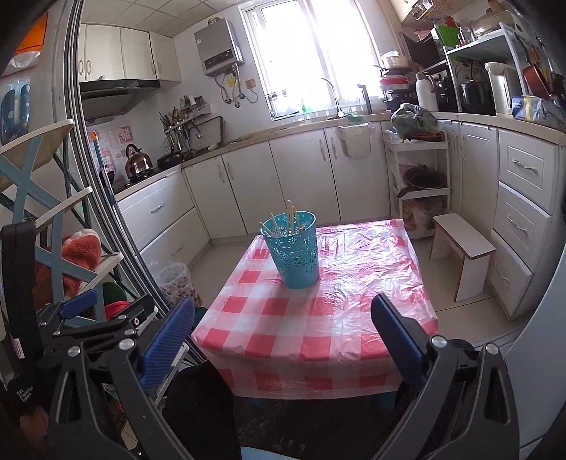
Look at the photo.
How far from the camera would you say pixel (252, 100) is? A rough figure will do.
Looks like 167 centimeters.
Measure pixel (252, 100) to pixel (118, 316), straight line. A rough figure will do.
202 centimeters
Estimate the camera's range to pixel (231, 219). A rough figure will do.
Maybe 171 centimeters.
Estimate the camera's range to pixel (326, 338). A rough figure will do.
About 37 centimeters from the camera.
